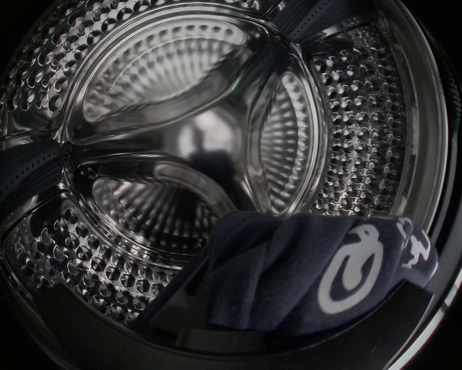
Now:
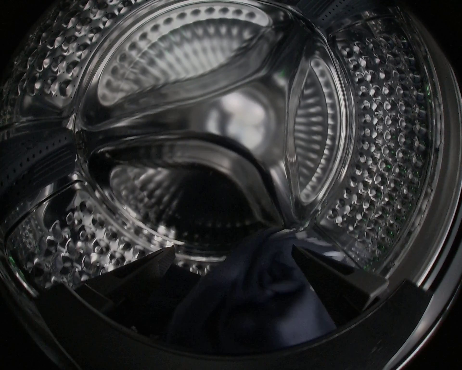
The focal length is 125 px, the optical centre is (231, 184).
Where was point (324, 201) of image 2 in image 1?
[297, 212]
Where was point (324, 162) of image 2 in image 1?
[297, 174]
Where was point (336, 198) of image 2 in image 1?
[310, 208]
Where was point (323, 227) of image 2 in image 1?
hidden
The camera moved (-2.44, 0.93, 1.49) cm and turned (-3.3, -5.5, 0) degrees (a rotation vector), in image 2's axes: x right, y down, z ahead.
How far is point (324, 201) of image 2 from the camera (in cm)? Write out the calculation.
Same point in image 1: (297, 212)
Lens distortion: too large to triangulate
Depth by eye: about 23.3 cm
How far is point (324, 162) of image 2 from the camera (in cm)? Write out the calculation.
Same point in image 1: (297, 174)
Lens distortion: too large to triangulate
Depth by eye: about 20.9 cm
